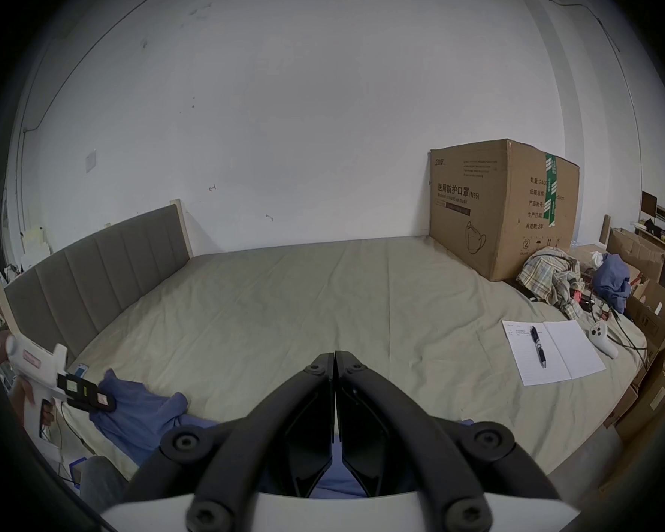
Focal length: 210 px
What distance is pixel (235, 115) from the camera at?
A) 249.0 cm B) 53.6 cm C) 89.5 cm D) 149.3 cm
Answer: C)
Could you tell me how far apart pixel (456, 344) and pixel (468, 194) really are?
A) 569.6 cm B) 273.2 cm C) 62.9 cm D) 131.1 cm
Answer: C)
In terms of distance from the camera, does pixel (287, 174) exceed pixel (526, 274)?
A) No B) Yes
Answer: B)
